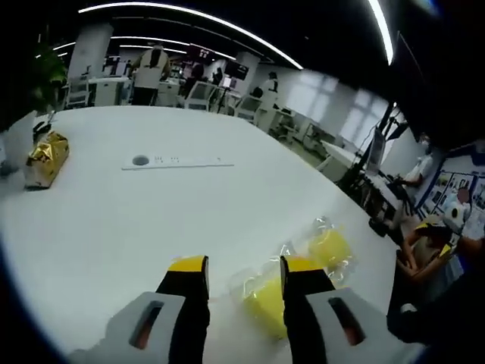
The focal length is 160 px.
the white table at x=152, y=205 depth (cm): 24.4
the surface at x=280, y=101 depth (cm): 538.2
the surface at x=333, y=82 depth (cm): 386.8
the surface at x=296, y=273 depth (cm): 7.2
the surface at x=297, y=232 depth (cm): 31.8
the surface at x=202, y=236 depth (cm): 23.7
the surface at x=333, y=260 depth value (cm): 23.4
distance from camera to the surface at x=169, y=234 (cm): 21.5
